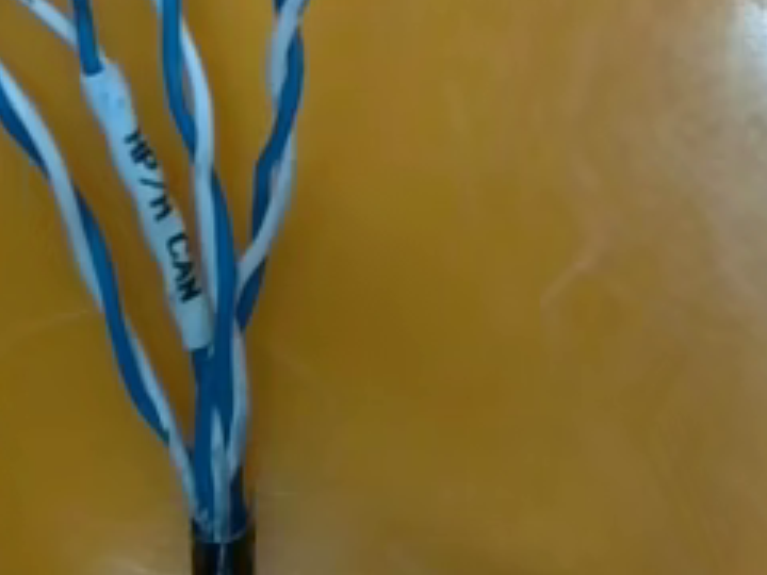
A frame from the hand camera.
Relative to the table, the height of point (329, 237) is 0 mm.
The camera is 82 mm above the table.
